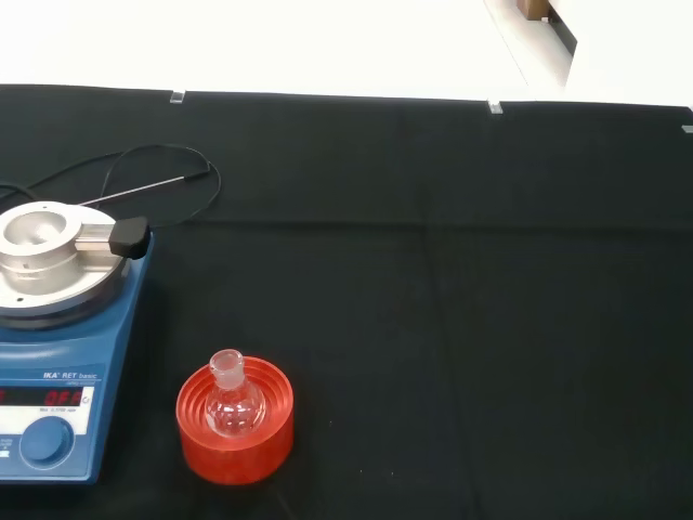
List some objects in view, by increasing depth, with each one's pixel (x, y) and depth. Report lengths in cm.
- red round flask holder: [252, 457], 52.1 cm
- clear glass flask: [235, 406], 53.3 cm
- silver metal heating block: [60, 263], 57.1 cm
- blue hotplate stirrer: [72, 277], 57.5 cm

